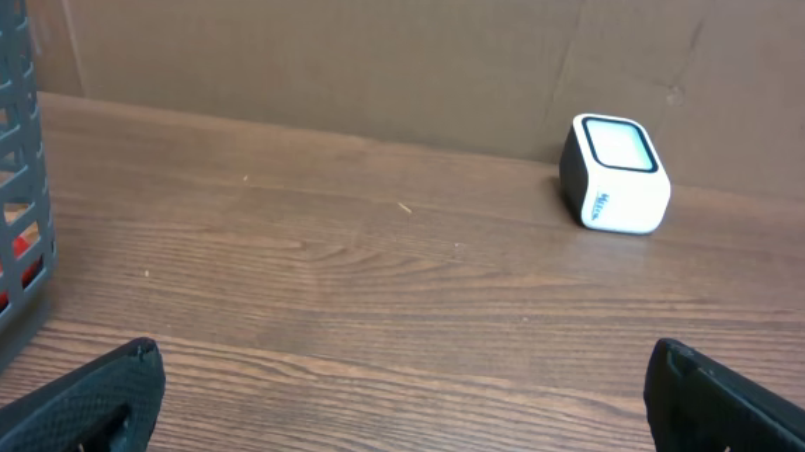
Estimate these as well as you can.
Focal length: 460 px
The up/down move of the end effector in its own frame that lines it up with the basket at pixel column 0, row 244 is 4 centimeters down.
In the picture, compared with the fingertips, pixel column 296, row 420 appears lower.
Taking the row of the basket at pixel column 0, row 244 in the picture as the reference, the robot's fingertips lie below it.
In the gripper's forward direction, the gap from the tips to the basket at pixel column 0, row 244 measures 12 centimeters.
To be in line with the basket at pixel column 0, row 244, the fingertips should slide 19 centimeters left.
